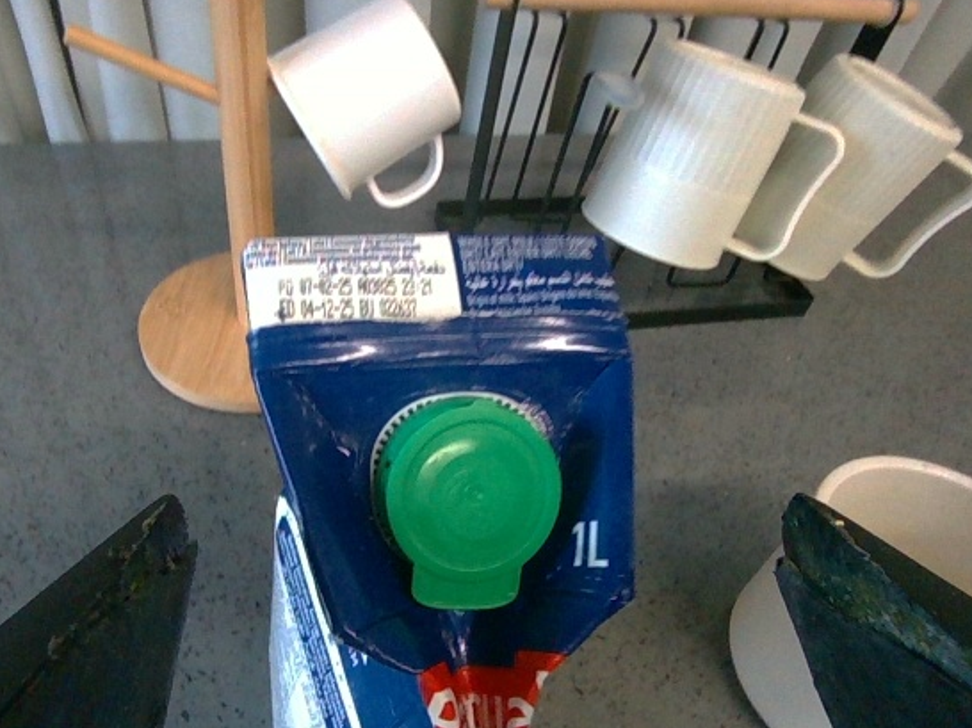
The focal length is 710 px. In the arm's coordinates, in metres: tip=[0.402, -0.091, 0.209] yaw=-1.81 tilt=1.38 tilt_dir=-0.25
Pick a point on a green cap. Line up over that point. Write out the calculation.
Green cap: pixel (467, 495)
Where the gripper would land: (457, 557)
Error right in the image ≈ 0.000 m
Error up in the image ≈ 0.007 m
Image right, in the arm's axes = (cos(yaw), sin(yaw)) = (cos(-1.81), sin(-1.81)) = (-0.237, -0.972)
Image up, in the arm's axes = (-sin(yaw), cos(yaw)) = (0.972, -0.237)
Move = error right · image right + error up · image up = 0.000 · (-0.237, -0.972) + 0.007 · (0.972, -0.237) = (0.007, -0.002) m
Target = tip + move = (0.402, -0.091) + (0.007, -0.002) = (0.409, -0.093) m
Length of the move = √(0.007² + (-0.002)²) = 0.007 m
Already lined up (within 0.02 m)? 0.007 < 0.02, so yes
